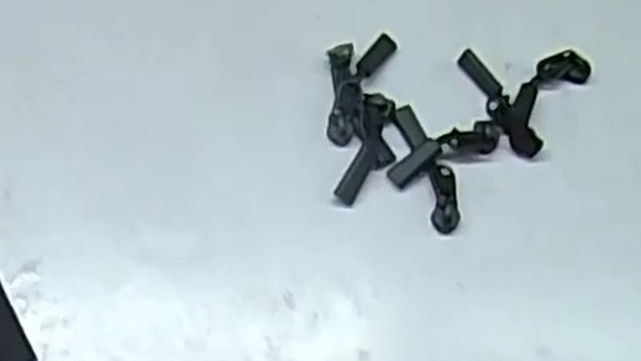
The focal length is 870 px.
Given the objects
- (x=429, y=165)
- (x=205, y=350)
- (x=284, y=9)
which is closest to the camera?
(x=205, y=350)

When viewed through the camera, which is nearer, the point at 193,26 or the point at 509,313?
the point at 509,313

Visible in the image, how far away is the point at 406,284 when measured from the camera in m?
0.346

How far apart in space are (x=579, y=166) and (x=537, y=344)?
80 mm

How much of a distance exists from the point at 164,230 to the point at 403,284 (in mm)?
96

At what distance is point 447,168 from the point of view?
0.365 meters

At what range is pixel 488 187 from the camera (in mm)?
367

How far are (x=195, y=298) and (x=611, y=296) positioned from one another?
0.526 feet

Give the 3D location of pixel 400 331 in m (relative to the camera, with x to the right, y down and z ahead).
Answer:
(0.030, 0.057, 0.338)

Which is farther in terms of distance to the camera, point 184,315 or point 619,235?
point 619,235

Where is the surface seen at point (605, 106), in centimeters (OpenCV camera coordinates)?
(12.1, -3.2, 39.0)

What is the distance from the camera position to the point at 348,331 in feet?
1.100

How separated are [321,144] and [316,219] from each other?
0.034 meters

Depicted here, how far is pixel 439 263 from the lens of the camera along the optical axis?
35.3cm

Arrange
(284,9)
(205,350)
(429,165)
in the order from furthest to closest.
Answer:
(284,9) > (429,165) > (205,350)

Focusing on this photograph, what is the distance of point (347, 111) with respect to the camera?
0.369m

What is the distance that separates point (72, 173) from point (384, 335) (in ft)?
0.467

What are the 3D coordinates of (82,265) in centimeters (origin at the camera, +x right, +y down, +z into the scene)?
(-9.4, 3.4, 33.8)

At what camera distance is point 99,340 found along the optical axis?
32.6 centimetres

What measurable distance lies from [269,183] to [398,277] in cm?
6.4

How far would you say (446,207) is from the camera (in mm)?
357

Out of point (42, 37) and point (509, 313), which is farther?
point (42, 37)

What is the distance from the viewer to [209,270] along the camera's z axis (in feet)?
1.122
